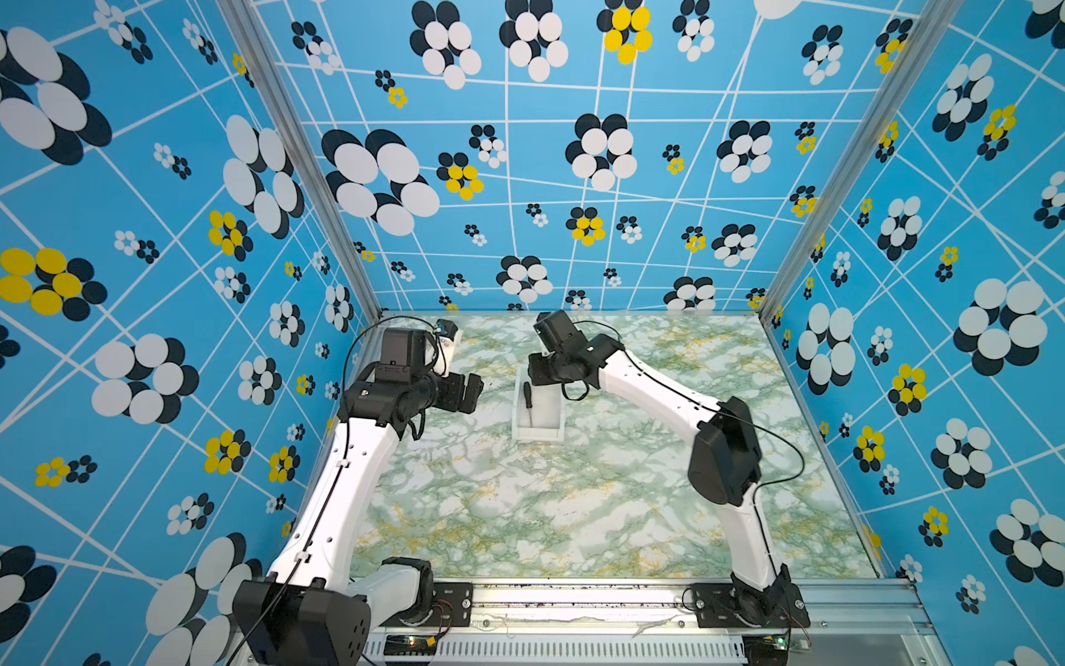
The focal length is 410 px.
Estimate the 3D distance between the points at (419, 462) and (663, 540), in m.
0.55
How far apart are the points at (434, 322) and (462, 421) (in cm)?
35.1
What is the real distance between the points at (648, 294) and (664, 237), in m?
0.20
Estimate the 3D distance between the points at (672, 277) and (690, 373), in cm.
28.7
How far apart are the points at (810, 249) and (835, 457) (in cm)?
52.0
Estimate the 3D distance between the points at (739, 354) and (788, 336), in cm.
17.2
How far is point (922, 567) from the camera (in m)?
0.75
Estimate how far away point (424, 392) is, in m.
0.62
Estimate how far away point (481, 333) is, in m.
1.18
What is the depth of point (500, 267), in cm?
114.7
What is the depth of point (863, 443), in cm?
87.8
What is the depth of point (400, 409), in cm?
51.8
